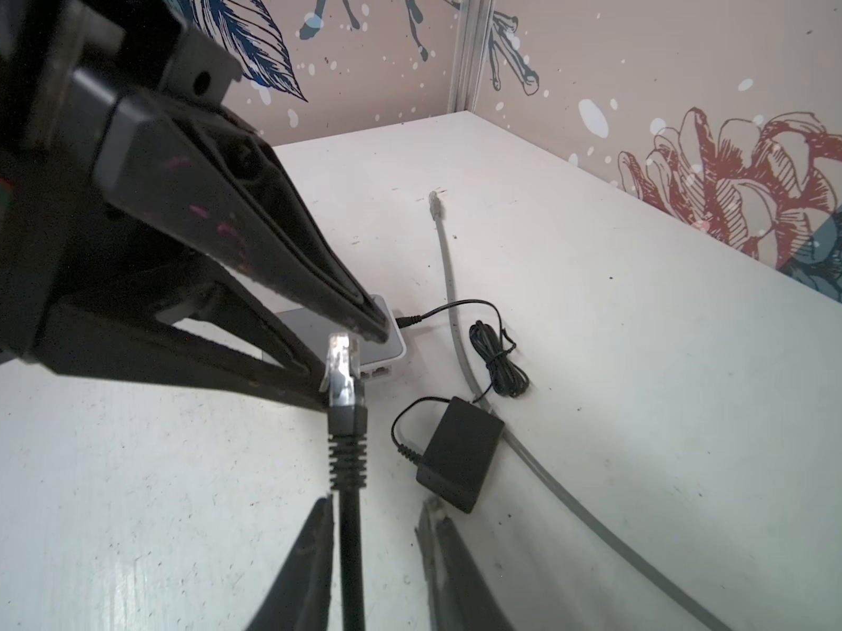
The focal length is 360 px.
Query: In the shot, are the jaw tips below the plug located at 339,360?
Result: Yes.
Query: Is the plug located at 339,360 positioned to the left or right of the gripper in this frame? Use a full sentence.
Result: The side of the gripper that the plug located at 339,360 is on is the left.
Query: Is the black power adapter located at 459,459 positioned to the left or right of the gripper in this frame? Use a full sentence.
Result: The side of the gripper that the black power adapter located at 459,459 is on is the right.
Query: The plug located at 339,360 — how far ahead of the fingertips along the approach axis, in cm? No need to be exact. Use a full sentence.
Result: Projected onto the approach axis, the distance from the fingertips to the plug located at 339,360 comes to 3cm.
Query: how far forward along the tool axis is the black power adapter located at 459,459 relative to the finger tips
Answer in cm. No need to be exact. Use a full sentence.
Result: Moving straight along its axis, the tool tip reaches the level of the black power adapter located at 459,459 after 8cm.
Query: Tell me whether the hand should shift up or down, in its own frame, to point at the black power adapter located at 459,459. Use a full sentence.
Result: In the gripper's own frame, the vertical direction toward the black power adapter located at 459,459 is down.
